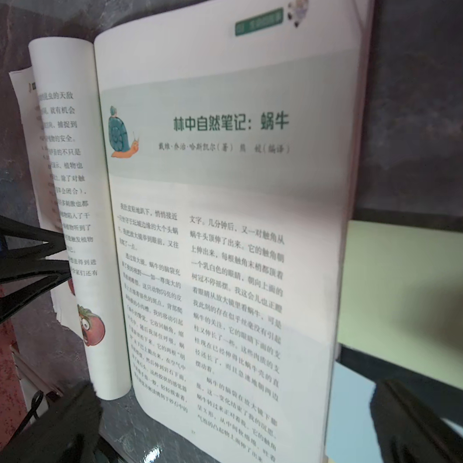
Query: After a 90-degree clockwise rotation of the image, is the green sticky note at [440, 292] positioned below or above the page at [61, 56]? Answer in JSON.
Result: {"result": "below"}
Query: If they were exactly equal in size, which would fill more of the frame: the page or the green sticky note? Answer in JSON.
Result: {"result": "the green sticky note"}
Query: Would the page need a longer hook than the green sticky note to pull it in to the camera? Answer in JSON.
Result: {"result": "yes"}
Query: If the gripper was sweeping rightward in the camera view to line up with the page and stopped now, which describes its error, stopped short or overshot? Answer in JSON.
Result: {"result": "overshot"}
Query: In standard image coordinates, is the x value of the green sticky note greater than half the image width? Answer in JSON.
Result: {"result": "yes"}
